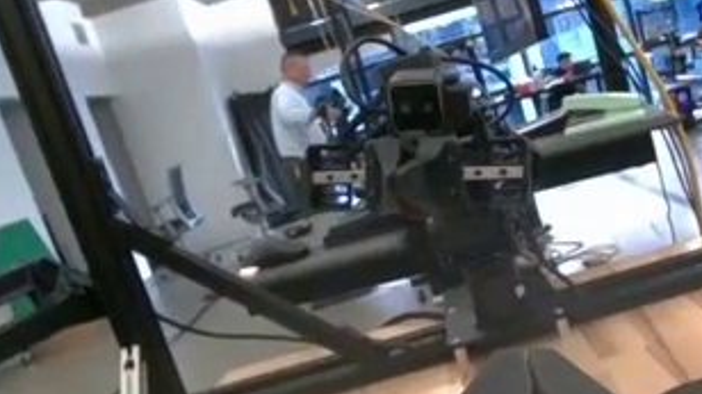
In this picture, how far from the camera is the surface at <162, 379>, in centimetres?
79.2 centimetres.
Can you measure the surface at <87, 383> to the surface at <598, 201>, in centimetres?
Somewhere around 71.0 centimetres.
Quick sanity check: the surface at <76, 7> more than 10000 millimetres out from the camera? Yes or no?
no
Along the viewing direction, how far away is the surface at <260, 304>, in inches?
Estimated at 30.5 inches.
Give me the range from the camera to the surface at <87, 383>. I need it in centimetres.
84.8 centimetres.
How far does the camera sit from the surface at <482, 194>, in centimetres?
I'd estimate 60.1 centimetres.
